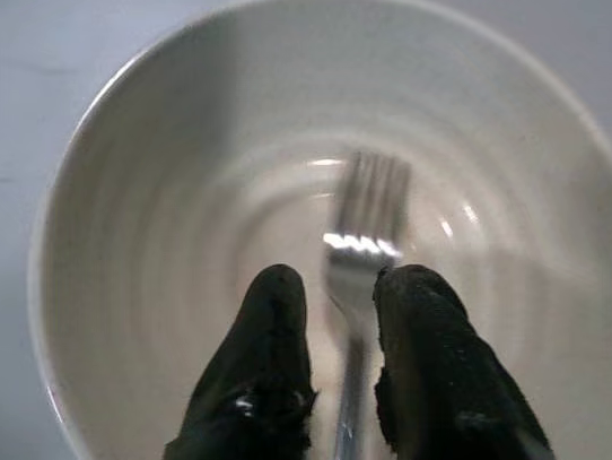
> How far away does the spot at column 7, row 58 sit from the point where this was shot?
0.186 m
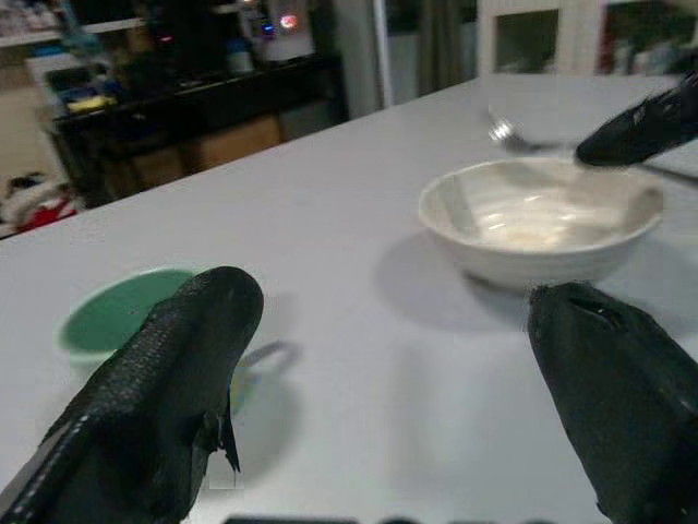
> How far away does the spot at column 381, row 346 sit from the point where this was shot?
0.312 m
